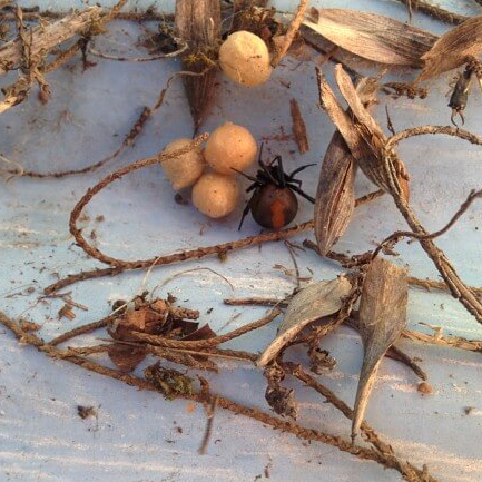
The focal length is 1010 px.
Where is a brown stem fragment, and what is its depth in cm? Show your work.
Location: (195, 253)
Edge pixels: (45, 289), (382, 193)
Span in the image = sqrt((382 - 45)**2 + (289 - 193)**2) = 350 px
Actual span ~ 7.0 cm
Distance from the camera = focal length * actual span / span in the image = 1010 * 7.0 / 350 = 20.2 cm
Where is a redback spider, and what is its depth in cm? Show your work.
Location: (274, 194)
Edge pixels: (266, 227), (282, 158)
Span in the image = sqrt((282 - 266)**2 + (227 - 158)**2) = 71 px
Actual span ~ 1.4 cm
Distance from the camera = focal length * actual span / span in the image = 1010 * 1.4 / 71 = 19.9 cm
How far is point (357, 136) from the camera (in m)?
0.190
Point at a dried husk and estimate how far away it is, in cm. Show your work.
Location: (379, 324)
Edge pixels: (354, 435), (390, 264)
Span in the image = sqrt((390 - 354)**2 + (435 - 264)**2) = 175 px
Actual span ~ 3.2 cm
Distance from the camera = focal length * actual span / span in the image = 1010 * 3.2 / 175 = 18.5 cm
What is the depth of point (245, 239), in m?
0.202
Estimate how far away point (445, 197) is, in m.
0.210
